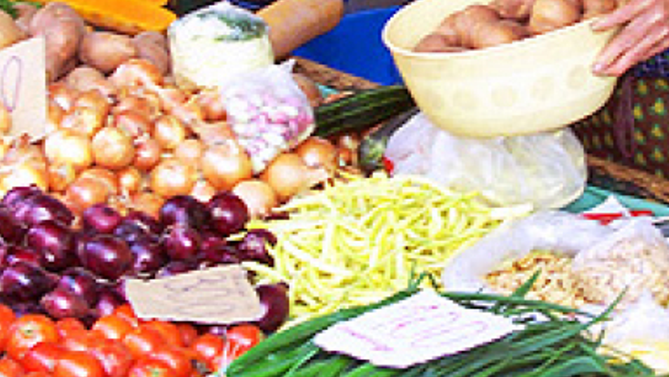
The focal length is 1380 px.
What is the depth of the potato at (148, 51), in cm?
330.3
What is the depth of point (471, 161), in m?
2.514
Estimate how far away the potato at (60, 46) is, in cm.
326.4
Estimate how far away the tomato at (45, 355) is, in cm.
201.4
